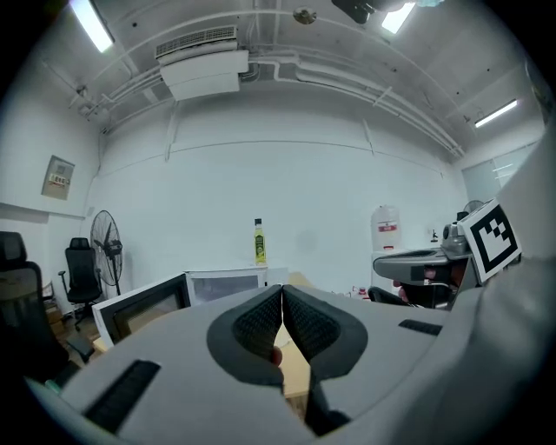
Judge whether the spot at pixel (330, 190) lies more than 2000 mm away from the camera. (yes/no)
No
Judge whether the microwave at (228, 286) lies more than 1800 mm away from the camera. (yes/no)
No
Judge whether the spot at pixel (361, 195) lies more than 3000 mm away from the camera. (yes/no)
No
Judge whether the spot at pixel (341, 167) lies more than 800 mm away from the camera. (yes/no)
Yes
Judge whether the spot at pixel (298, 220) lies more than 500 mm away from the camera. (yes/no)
Yes
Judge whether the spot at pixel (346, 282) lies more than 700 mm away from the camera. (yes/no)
Yes
